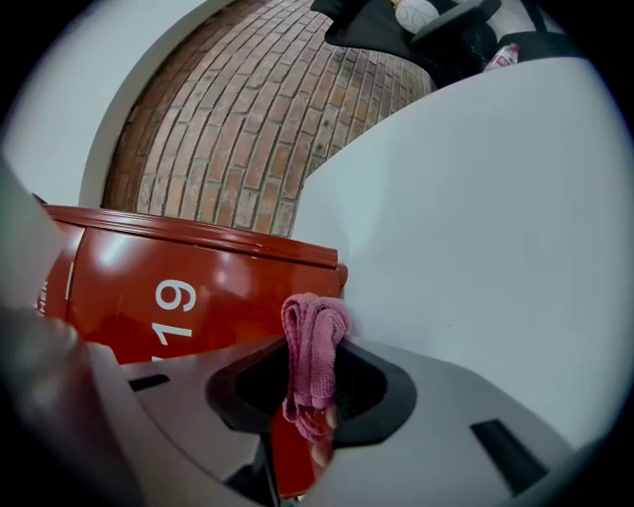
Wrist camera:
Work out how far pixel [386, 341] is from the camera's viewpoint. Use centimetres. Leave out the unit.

11

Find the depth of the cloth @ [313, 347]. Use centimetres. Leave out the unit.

8

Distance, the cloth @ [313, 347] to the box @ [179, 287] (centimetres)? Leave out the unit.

11

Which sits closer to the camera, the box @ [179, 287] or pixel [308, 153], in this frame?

box @ [179, 287]

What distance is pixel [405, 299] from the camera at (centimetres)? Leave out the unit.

11

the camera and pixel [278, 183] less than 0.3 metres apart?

no

